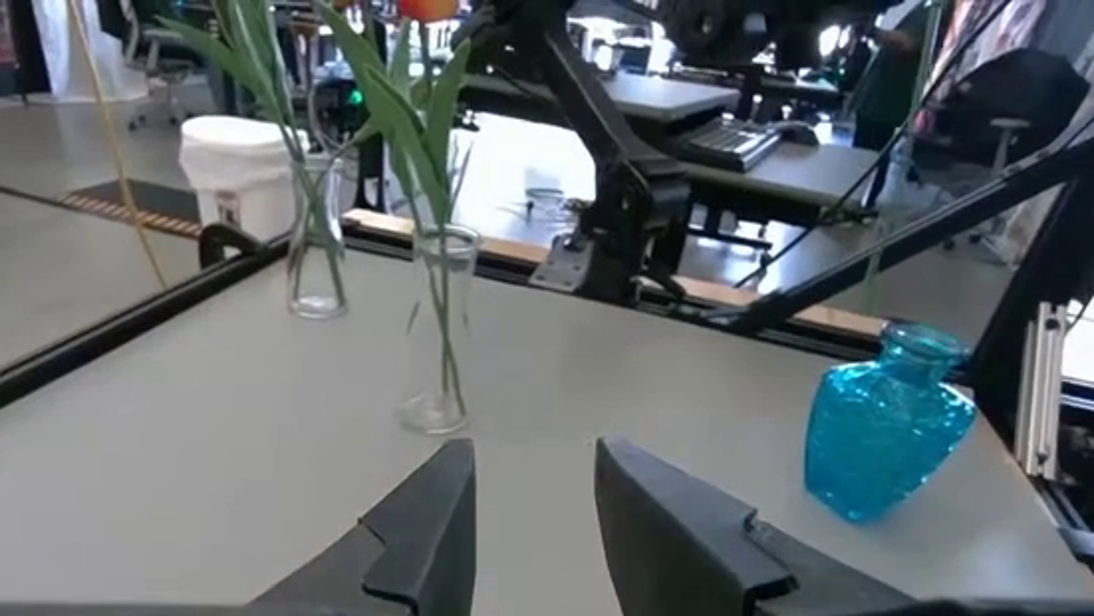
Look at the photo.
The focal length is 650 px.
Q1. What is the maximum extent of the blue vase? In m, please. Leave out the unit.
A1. 0.130

